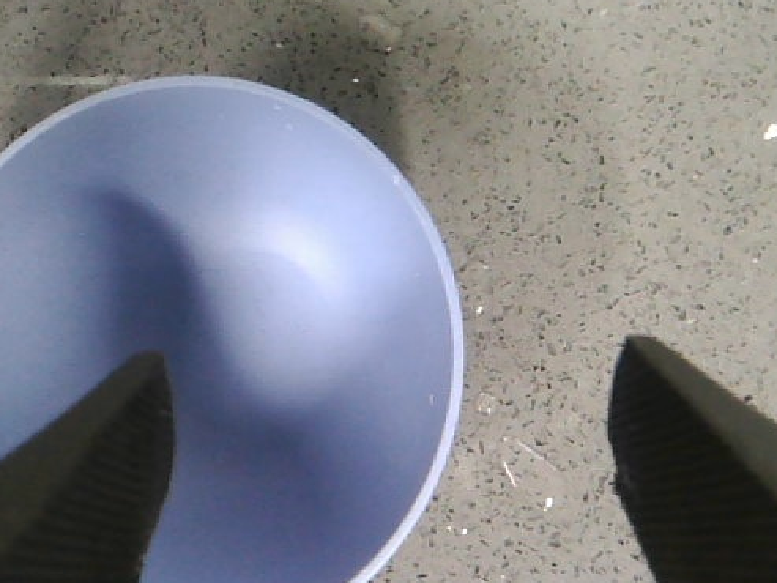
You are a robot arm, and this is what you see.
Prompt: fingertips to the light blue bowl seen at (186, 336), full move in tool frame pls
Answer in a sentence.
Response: The gripper should go 7.1cm to the left, 7.0cm down and 13.5cm forward.

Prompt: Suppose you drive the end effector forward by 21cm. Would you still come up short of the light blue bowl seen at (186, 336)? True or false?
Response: false

